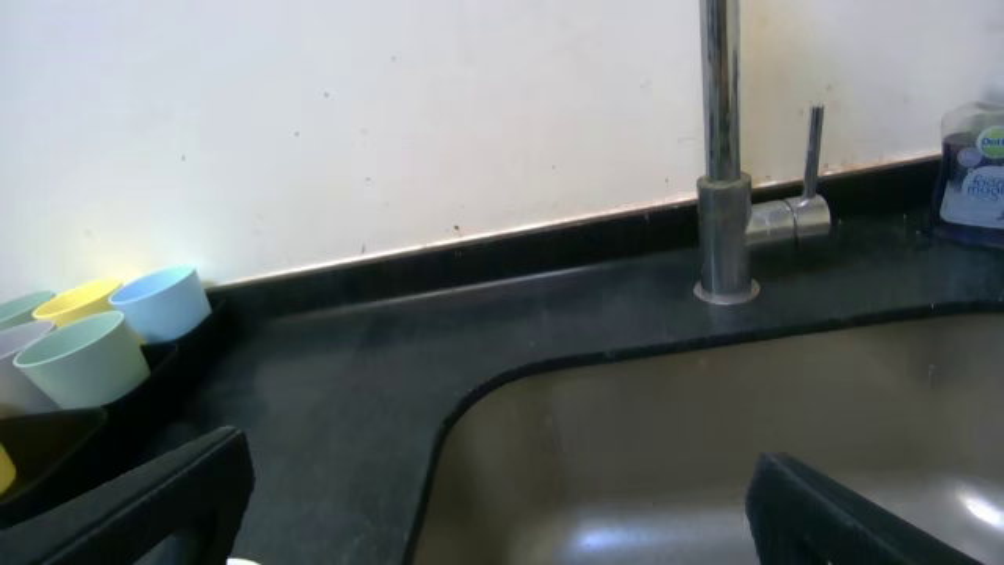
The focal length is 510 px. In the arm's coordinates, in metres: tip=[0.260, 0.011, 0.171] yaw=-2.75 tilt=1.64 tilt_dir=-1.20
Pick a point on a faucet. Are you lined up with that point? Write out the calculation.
Faucet: pixel (722, 149)
Where the gripper would land if lowered straight down: below the picture
Offset right in the picture ≈ 0.118 m
Offset up in the picture ≈ 0.269 m
Picture right, in the arm's axes = (cos(yaw), sin(yaw)) = (cos(-2.75), sin(-2.75)) = (-0.924, -0.382)
Picture up, in the arm's axes = (-sin(yaw), cos(yaw)) = (0.382, -0.924)
Move = offset right × picture right + offset up × picture up = 0.118 × (-0.924, -0.382) + 0.269 × (0.382, -0.924) = (-0.006, -0.294) m
Goal = tip + move = (0.260, 0.011) + (-0.006, -0.294) = (0.254, -0.283) m
Length of the move = √((-0.006)² + (-0.294)²) = 0.294 m
Lined up (within 0.02 m)? 0.294 ≥ 0.02, so no
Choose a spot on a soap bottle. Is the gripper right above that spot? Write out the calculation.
Soap bottle: pixel (973, 165)
Where the gripper would land if lowered straight down: below the picture
Offset right in the picture ≈ 0.285 m
Offset up in the picture ≈ 0.290 m
Picture right, in the arm's axes = (cos(yaw), sin(yaw)) = (cos(-2.75), sin(-2.75)) = (-0.924, -0.382)
Picture up, in the arm's axes = (-sin(yaw), cos(yaw)) = (0.382, -0.924)
Move = offset right × picture right + offset up × picture up = 0.285 × (-0.924, -0.382) + 0.290 × (0.382, -0.924) = (-0.153, -0.377) m
Goal = tip + move = (0.260, 0.011) + (-0.153, -0.377) = (0.107, -0.366) m
Length of the move = √((-0.153)² + (-0.377)²) = 0.407 m
Lined up (within 0.02 m)? 0.407 ≥ 0.02, so no
